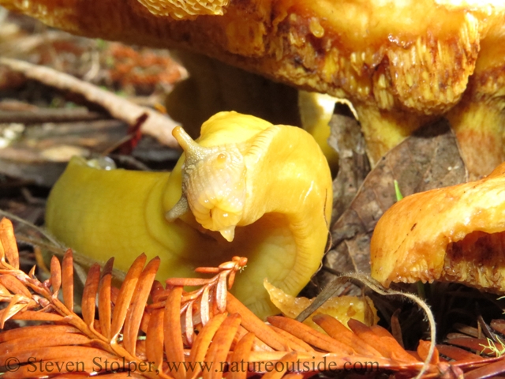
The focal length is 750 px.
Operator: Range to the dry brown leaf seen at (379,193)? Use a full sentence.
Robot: The depth of the dry brown leaf seen at (379,193) is 18.5 cm.
